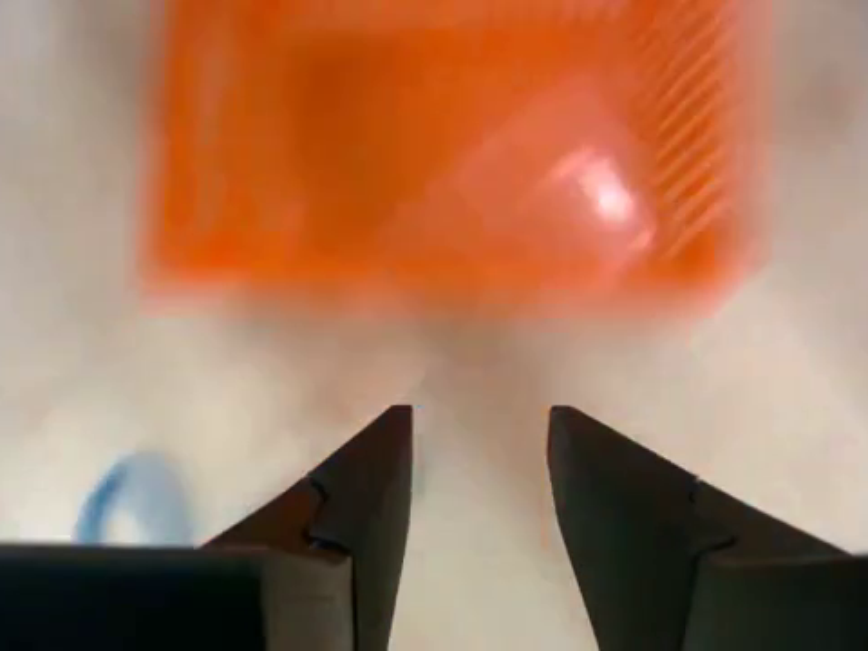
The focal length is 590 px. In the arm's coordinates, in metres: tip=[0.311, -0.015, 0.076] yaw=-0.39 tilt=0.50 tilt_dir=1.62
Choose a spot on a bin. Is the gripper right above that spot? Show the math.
Bin: pixel (443, 154)
Spot straight below the gripper: (517, 407)
Error right in the image ≈ -0.024 m
Error up in the image ≈ 0.086 m
Image right, in the arm's axes = (cos(yaw), sin(yaw)) = (cos(-0.39), sin(-0.39)) = (0.925, -0.380)
Image up, in the arm's axes = (-sin(yaw), cos(yaw)) = (0.380, 0.925)
Move = error right × image right + error up × image up = -0.024 × (0.925, -0.380) + 0.086 × (0.380, 0.925) = (0.010, 0.089) m
Goal = tip + move = (0.311, -0.015) + (0.010, 0.089) = (0.321, 0.074) m
Length of the move = √(0.010² + 0.089²) = 0.090 m
Lined up (within 0.02 m)? 0.090 ≥ 0.02, so no
